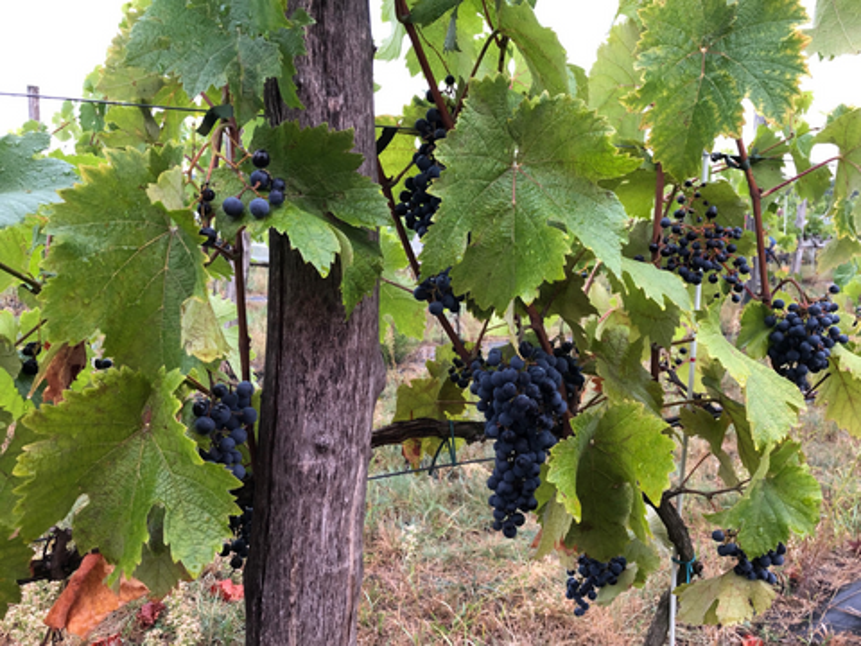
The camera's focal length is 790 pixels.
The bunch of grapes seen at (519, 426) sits 26in from the camera.
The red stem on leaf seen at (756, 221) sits 32in from the camera.
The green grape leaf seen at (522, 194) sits 23in from the camera.
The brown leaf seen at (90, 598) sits 27in from the camera.
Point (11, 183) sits 24in from the camera.
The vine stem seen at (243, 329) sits 24in from the camera.
